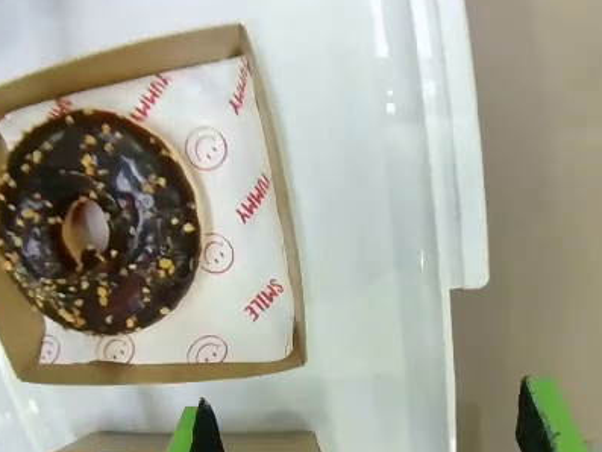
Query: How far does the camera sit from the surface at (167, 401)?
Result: 25.6cm
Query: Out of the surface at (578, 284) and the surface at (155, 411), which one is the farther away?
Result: The surface at (155, 411)
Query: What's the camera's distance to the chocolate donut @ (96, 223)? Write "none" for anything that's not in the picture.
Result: 21.6cm
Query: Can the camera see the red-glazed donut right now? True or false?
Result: False
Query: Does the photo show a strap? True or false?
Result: False
